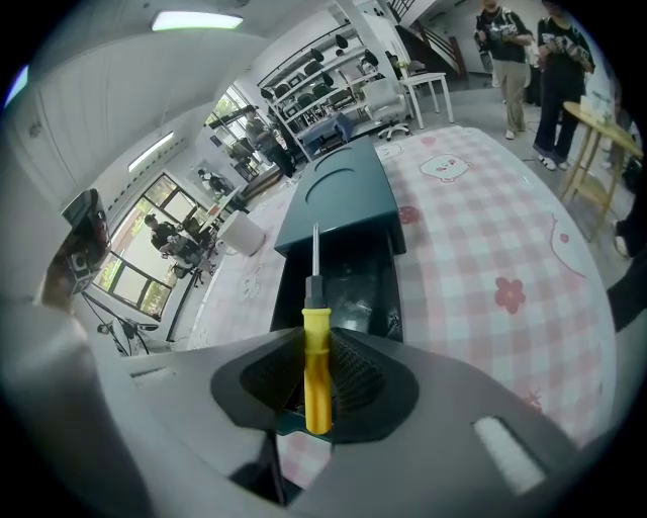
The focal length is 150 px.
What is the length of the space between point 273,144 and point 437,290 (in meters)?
3.196

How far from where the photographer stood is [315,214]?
0.593 feet

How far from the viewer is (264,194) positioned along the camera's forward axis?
12.416ft

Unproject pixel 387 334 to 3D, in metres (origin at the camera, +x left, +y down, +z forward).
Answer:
(-0.064, 0.073, 0.126)

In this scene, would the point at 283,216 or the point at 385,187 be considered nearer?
the point at 385,187

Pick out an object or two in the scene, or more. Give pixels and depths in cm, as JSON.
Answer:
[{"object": "container", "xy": [349, 289], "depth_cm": 17.3}, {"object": "screwdriver", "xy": [315, 365], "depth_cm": 8.8}]

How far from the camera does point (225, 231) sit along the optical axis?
0.301 meters

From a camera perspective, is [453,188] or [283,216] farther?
[283,216]

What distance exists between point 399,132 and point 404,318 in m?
2.902

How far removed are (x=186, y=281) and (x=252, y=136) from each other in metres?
4.236

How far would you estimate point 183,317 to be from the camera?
10.122 ft

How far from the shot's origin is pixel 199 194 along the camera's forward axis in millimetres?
3988

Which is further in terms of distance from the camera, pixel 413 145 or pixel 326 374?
pixel 413 145

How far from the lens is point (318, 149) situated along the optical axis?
2.349 m

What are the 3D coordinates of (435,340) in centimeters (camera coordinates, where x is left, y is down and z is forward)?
(-10.1, 7.4, 10.4)

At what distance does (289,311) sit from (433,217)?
21.1 centimetres

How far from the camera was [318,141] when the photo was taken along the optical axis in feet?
7.325

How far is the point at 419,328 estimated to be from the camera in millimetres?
118
